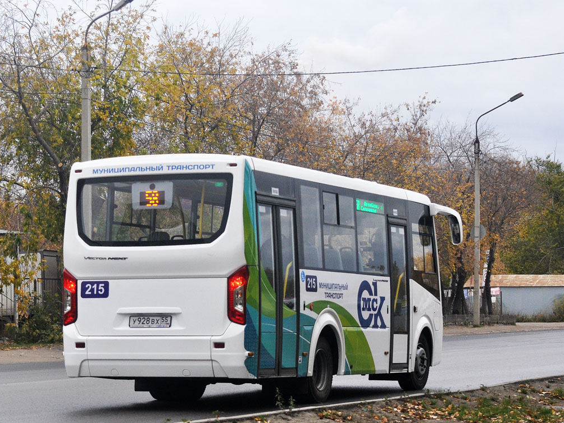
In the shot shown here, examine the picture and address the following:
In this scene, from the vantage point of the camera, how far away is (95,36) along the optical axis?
2649 centimetres

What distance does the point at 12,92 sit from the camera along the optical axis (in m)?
25.5

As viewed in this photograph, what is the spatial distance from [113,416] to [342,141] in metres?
35.7

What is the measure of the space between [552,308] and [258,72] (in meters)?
36.1

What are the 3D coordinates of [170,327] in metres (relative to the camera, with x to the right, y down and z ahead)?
(-1.23, 1.28, 10.03)

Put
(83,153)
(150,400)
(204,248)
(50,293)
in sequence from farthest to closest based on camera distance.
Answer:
(50,293) > (83,153) > (150,400) > (204,248)

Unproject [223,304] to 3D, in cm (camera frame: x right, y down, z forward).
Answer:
(-63, 101, 987)

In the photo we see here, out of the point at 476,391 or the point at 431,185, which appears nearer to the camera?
the point at 476,391

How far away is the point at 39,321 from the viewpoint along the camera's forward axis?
26922mm

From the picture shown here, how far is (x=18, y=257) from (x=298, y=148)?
662 inches

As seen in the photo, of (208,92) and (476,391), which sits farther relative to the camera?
(208,92)

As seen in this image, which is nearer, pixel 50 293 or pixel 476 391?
pixel 476 391

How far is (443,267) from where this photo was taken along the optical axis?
49.9 m

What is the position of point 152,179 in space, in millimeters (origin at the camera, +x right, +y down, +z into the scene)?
(-1496, -370, 10486)

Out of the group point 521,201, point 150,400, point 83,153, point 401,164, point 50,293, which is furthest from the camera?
point 521,201

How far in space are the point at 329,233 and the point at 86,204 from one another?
324 cm

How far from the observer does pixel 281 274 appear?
1069cm

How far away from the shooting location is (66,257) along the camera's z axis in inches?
413

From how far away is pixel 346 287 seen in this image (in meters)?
12.2

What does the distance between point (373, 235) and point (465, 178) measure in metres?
43.5

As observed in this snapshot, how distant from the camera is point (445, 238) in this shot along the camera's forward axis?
4794 cm

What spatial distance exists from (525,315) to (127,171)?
5673cm

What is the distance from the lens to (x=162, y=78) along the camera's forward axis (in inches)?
1079
